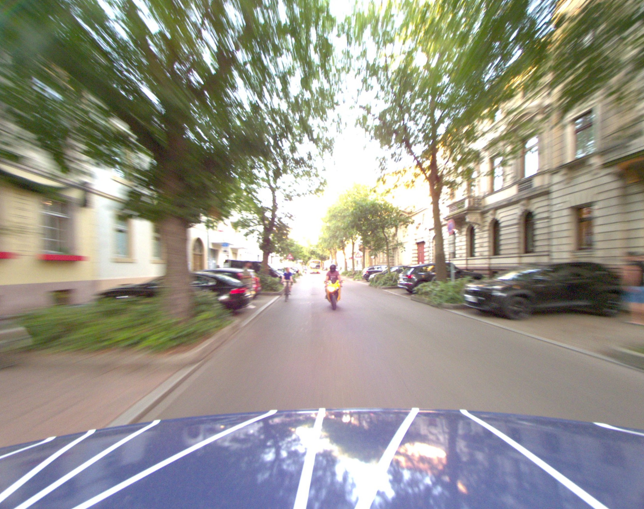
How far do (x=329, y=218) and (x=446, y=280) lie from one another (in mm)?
22806

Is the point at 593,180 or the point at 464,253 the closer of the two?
the point at 593,180

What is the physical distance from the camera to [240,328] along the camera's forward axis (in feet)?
24.4

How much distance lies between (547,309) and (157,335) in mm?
9362

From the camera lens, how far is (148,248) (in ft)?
47.4

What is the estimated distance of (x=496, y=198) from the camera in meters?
17.0

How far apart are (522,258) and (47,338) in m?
18.6

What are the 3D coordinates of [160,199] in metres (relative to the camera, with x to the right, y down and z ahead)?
(-2.89, -0.98, 5.03)

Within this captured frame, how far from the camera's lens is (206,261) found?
875 inches

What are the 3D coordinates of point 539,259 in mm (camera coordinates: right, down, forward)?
(10740, 261, 13601)

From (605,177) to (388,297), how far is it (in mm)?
9515

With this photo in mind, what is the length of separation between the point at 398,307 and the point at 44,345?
10.3m

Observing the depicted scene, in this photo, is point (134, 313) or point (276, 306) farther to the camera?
point (276, 306)

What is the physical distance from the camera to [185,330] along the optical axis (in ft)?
17.0

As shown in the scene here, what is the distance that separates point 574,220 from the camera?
38.8 ft

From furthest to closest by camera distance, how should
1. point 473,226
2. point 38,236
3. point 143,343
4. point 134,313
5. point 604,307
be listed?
point 473,226
point 38,236
point 604,307
point 134,313
point 143,343

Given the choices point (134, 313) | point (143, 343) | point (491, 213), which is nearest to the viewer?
point (143, 343)

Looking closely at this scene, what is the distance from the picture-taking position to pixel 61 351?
14.1 ft

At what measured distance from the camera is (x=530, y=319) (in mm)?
8067

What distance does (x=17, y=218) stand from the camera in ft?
26.7

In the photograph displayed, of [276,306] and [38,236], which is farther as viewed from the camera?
[276,306]

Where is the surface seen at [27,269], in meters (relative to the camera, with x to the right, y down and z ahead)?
(-8.85, 0.47, 8.29)

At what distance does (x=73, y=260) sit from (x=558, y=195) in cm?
1962
